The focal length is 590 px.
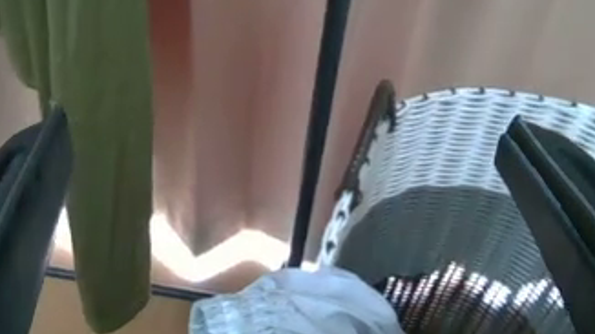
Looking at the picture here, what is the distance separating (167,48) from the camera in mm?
786

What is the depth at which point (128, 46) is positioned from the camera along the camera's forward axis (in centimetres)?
53.5

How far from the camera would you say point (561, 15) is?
85.4 centimetres

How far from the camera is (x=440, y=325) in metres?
0.858

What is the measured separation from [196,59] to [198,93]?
5.5 centimetres

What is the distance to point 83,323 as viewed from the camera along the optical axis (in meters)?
0.853

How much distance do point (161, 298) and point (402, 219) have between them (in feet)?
1.284

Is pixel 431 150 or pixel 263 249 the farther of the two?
pixel 263 249

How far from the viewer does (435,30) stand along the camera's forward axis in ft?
2.498

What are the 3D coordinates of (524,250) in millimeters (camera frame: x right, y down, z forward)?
(289, 108, 785)

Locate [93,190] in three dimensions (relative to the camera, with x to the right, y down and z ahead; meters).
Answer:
(-0.212, 0.025, 0.601)

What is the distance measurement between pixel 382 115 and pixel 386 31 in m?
0.291

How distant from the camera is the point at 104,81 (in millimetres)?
537

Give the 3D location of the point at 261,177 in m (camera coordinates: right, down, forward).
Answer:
(-0.059, 0.018, 0.962)

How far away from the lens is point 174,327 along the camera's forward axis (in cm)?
86.5

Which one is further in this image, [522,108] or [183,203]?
[183,203]

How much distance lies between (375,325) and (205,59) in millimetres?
498

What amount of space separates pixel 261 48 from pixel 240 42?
0.033m

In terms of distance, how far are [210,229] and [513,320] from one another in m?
0.476

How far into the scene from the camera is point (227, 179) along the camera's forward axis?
952mm
